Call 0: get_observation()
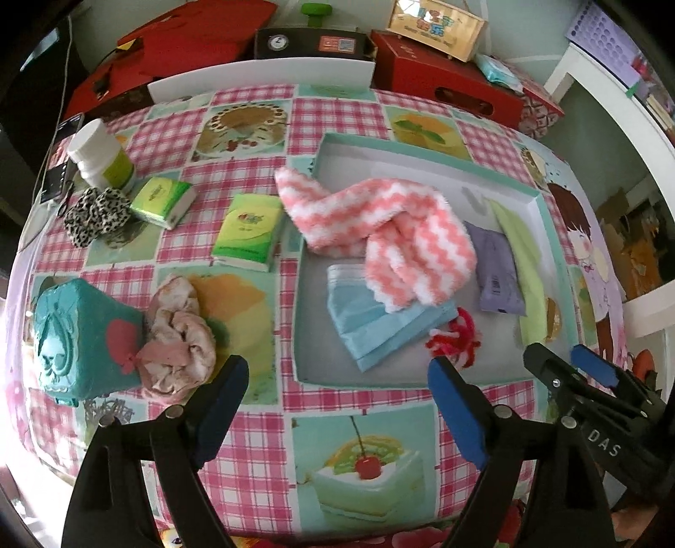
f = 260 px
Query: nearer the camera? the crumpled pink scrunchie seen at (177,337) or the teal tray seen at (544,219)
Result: crumpled pink scrunchie
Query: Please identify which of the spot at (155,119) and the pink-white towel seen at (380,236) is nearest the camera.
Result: pink-white towel seen at (380,236)
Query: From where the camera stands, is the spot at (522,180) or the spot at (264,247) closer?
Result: spot at (264,247)
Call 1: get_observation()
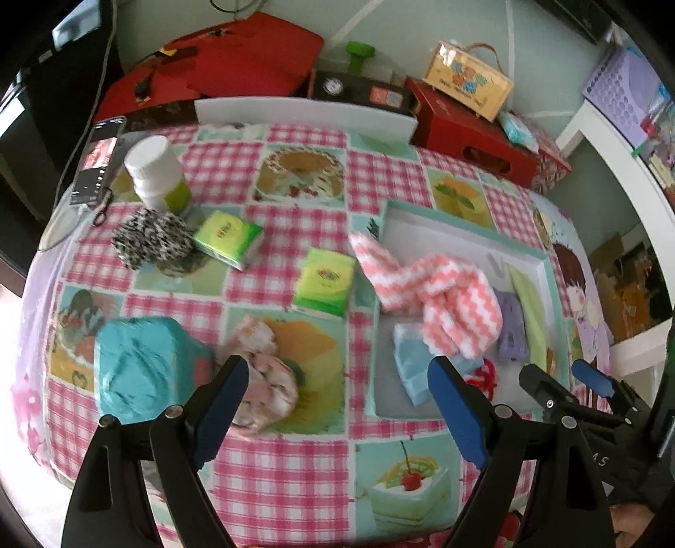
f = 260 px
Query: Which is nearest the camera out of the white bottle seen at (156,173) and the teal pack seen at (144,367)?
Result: teal pack
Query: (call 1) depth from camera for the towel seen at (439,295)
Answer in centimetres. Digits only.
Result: 24.0
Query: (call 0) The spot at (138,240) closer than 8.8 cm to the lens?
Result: no
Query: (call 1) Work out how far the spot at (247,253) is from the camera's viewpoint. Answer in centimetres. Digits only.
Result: 24.3
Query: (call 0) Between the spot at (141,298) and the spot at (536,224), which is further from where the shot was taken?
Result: spot at (536,224)
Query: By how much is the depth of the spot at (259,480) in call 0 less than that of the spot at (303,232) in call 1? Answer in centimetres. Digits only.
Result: 13.0
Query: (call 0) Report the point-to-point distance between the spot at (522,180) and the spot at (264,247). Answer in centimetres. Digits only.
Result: 37.8
